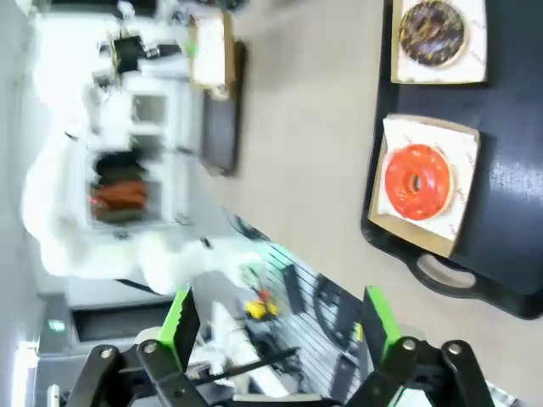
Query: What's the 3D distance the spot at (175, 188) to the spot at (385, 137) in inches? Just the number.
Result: 156.1
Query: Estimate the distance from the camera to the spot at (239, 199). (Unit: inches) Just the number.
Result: 33.4
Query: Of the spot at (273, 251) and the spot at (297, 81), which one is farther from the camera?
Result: spot at (273, 251)
